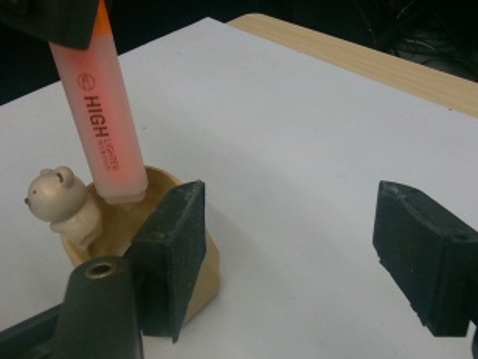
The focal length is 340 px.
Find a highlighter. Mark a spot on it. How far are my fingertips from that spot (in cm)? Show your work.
Where the fingertips would meet: pixel (286, 205), depth ~ 11.2 cm
Highlighter: pixel (87, 67), depth ~ 13.8 cm
Forward = object depth - fingertip depth = 13.8 - 11.2 = 2.6 cm
Right of the fingertips ~ -8.0 cm
Down from the fingertips ~ -5.5 cm
Total distance = sqrt(forward**2 + right**2 + down**2) = sqrt(2.6**2 + (-8.0)**2 + (-5.5)**2) = 10.1 cm
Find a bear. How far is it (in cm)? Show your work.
Pixel: (61, 202)
Edges: (35, 177), (98, 233)
Size in pixels = sqrt((98 - 35)**2 + (233 - 177)**2) = 84 px
Actual size ~ 3.9 cm
Depth = focal length * actual size / size in pixels = 340 * 3.9 / 84 = 15.8 cm
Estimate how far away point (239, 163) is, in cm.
30.5
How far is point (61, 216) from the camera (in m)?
0.162
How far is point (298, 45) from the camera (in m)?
0.486
